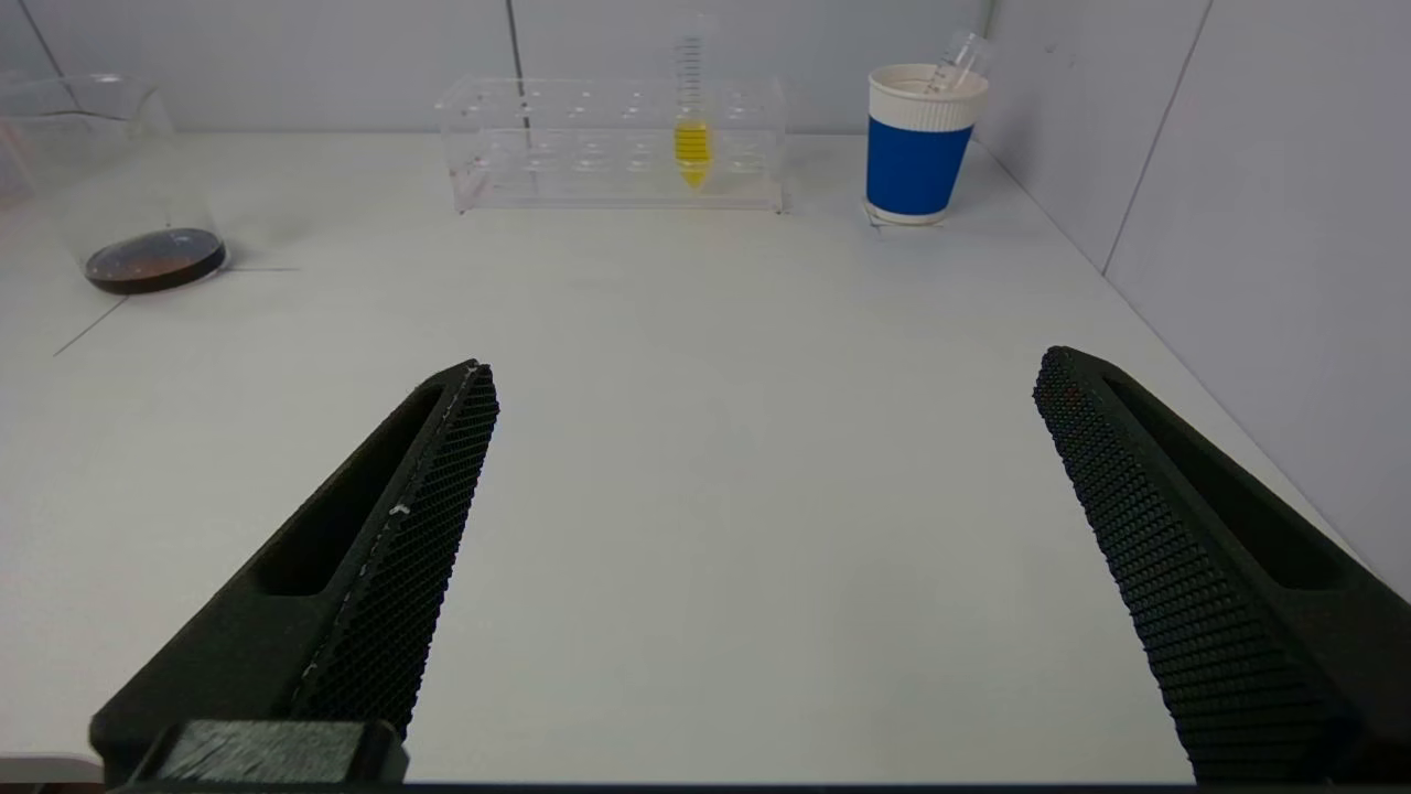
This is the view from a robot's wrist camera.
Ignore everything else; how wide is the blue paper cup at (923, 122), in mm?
About 63mm, judging by the image.
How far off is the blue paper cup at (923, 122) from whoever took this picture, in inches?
Depth: 17.9in.
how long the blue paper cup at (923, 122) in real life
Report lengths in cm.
I'd say 11.0cm.
